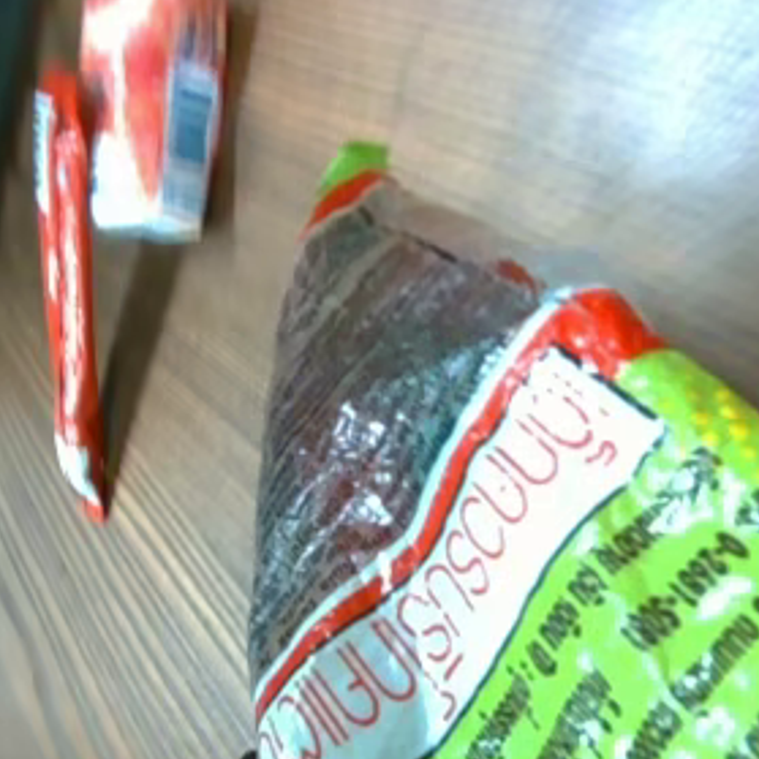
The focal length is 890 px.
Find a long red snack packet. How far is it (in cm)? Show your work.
Pixel: (61, 137)
Edge pixels: (57, 71), (79, 495)
Size in pixels = √((79 − 57)² + (495 − 71)²) = 425 px
Actual size ≈ 14.5 cm
Depth = focal length × actual size ÷ size in pixels = 890 × 14.5 ÷ 425 = 30.4 cm
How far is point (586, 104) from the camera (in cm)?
17.7
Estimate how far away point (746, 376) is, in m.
0.15
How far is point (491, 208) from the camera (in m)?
0.20
